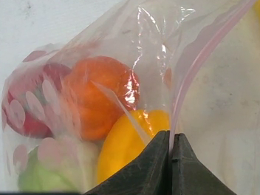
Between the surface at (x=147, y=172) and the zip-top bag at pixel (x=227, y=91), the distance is 29.6 cm.
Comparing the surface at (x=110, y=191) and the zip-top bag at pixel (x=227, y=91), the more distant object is the zip-top bag at pixel (x=227, y=91).
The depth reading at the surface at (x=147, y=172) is 9.4 cm.
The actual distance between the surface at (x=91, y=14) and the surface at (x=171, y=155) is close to 31.8 cm.
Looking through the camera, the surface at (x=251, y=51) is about 37.2 cm away.
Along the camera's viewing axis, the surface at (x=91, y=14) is 40.7 cm out.
